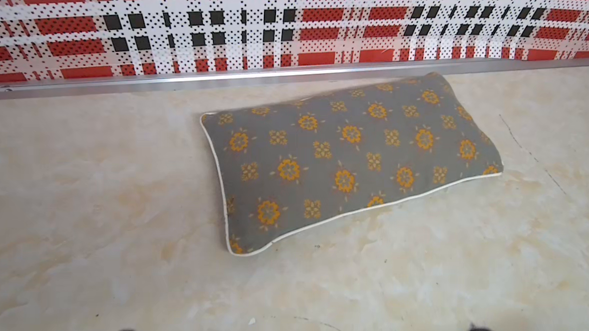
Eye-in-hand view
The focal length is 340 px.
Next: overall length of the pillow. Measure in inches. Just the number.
13.3
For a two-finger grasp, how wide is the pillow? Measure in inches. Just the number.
6.0
